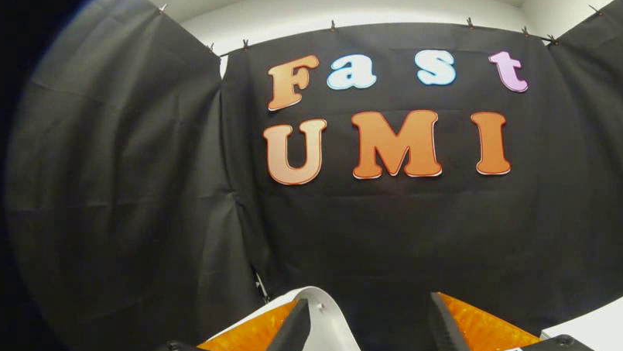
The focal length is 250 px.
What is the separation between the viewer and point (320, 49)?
3.839 feet

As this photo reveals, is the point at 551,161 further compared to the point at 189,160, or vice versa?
the point at 189,160

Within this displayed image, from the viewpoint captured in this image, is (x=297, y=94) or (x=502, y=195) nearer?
(x=502, y=195)

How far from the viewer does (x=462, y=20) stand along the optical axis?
965 millimetres

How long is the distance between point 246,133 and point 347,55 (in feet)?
2.194

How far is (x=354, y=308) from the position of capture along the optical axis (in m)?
1.025

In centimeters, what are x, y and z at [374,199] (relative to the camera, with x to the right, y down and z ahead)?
(25.7, 11.3, 102.1)

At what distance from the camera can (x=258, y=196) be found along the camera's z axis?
125.7cm

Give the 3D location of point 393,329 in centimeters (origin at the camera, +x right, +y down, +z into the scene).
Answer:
(34.9, 84.3, 95.3)

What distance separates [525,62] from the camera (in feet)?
2.664

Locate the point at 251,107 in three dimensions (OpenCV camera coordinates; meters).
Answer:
(-0.333, -0.411, 1.284)

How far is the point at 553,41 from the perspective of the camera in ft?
2.377

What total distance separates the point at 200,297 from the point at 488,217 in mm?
1412

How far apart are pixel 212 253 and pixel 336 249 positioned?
24.62 inches

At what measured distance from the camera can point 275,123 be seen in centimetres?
122.0

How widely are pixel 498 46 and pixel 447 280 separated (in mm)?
1349

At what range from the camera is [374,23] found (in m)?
1.086

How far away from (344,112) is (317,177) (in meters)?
0.352

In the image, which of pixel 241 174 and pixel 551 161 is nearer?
pixel 551 161

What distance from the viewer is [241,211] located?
1274 millimetres

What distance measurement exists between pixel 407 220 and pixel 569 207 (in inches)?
31.67
